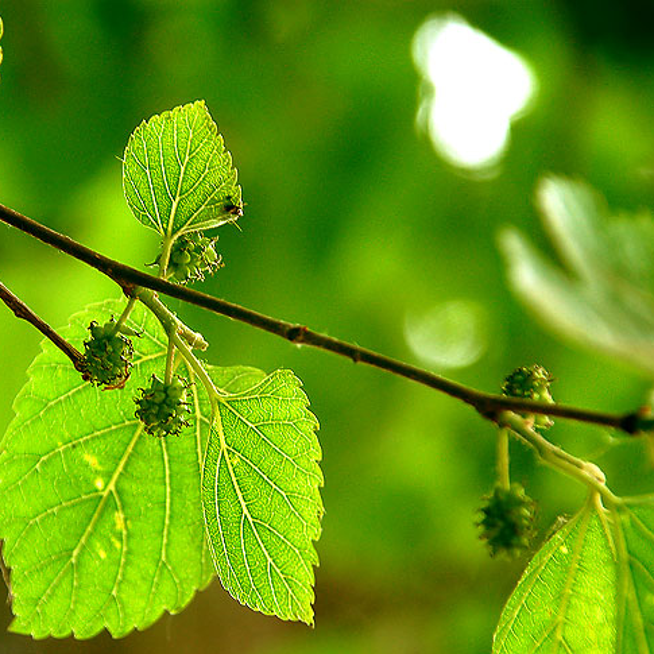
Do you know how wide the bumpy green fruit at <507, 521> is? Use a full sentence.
A grasp on the bumpy green fruit at <507, 521> requires a jaw opening of about 0.3 inches.
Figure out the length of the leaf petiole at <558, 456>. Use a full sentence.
Lengthwise, the leaf petiole at <558, 456> comes in at around 0.9 inches.
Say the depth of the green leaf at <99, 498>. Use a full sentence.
From the lens, the green leaf at <99, 498> is about 10.6 inches away.
